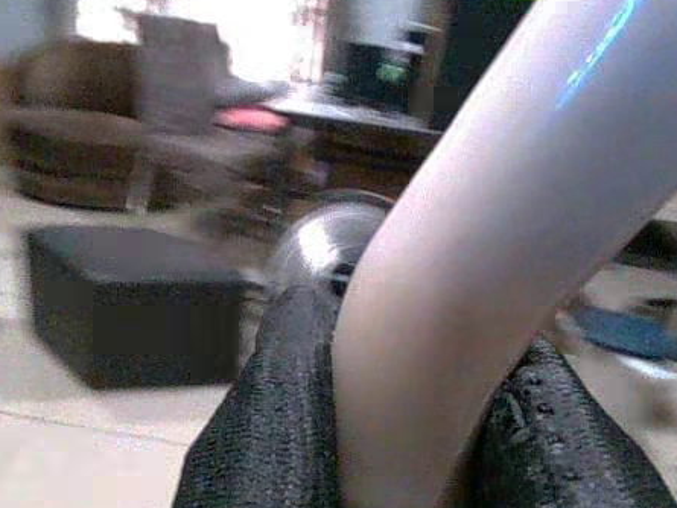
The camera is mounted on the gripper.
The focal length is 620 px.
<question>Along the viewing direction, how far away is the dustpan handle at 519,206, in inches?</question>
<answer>around 2.5 inches</answer>
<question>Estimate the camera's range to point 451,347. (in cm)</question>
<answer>around 6.6 centimeters</answer>
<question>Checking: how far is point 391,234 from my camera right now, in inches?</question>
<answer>around 2.8 inches</answer>
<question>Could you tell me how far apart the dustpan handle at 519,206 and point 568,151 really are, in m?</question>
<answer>around 0.007 meters</answer>
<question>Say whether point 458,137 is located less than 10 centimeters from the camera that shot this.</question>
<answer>yes</answer>
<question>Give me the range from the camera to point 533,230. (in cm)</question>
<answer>around 6.3 centimeters</answer>
